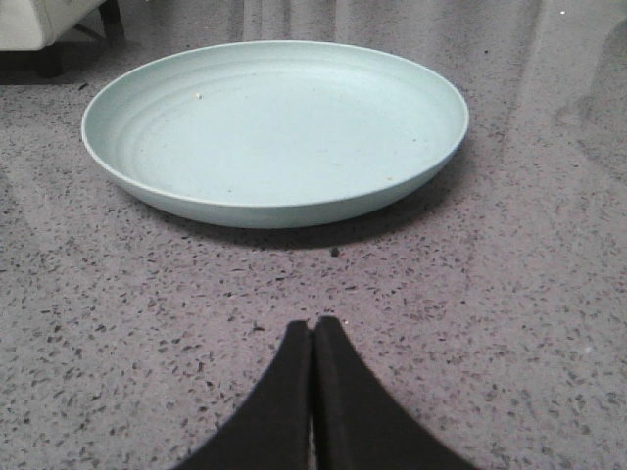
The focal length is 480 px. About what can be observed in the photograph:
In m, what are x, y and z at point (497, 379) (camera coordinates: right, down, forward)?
(0.058, 0.050, 0.155)

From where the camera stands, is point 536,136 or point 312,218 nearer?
point 312,218

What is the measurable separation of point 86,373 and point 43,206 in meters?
0.109

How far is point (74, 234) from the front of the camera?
0.699 feet

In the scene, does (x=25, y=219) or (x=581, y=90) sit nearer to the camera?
(x=25, y=219)

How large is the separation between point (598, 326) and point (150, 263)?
6.76 inches

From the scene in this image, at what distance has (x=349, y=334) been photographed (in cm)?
16.9

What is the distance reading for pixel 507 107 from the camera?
0.320 m

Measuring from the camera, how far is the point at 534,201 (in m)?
0.233

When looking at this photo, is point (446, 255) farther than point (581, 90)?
No

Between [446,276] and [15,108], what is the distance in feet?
0.971

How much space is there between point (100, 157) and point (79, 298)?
0.246 feet

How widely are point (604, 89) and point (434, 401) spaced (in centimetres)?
29.8

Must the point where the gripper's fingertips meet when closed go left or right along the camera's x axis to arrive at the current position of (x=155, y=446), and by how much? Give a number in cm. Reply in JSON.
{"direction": "left", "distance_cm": 4.7}

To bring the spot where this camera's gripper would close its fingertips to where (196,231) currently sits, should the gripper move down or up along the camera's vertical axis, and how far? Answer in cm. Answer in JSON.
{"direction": "up", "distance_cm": 2.9}

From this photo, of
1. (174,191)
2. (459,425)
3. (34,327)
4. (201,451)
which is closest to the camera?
(201,451)

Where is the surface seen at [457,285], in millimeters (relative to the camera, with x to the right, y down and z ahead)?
(55, 24, 188)

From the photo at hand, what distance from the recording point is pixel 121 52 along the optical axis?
0.405 meters

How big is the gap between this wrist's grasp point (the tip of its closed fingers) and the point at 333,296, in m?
0.067

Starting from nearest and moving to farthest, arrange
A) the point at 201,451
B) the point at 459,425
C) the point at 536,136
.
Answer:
the point at 201,451 → the point at 459,425 → the point at 536,136

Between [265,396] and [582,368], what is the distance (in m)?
0.125

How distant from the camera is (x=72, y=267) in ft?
0.644

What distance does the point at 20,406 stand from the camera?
147mm

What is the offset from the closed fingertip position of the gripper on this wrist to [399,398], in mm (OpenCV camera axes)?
(25, 22, 32)

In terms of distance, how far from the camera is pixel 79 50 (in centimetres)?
40.8

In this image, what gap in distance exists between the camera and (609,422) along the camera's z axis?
0.471ft

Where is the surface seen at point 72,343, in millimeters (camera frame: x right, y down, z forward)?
(-84, 41, 166)
